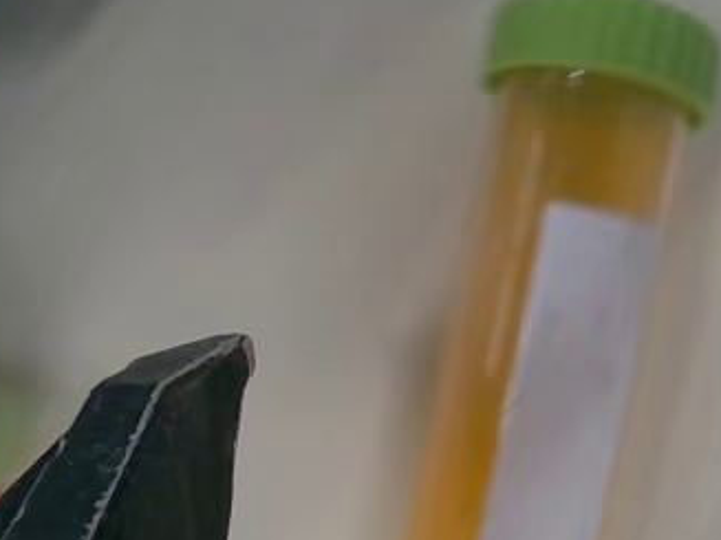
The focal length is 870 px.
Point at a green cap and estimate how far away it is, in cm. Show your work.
Location: (607, 45)
Edge pixels: (493, 27), (718, 71)
Span in the image = sqrt((718 - 493)**2 + (71 - 27)**2) = 229 px
Real span ~ 3.6 cm
Distance from the camera = focal length * real span / span in the image = 870 * 3.6 / 229 = 13.7 cm
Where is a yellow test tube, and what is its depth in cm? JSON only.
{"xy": [532, 404], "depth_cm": 12.8}
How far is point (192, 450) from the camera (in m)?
0.081
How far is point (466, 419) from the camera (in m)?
0.129
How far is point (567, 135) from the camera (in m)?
0.129
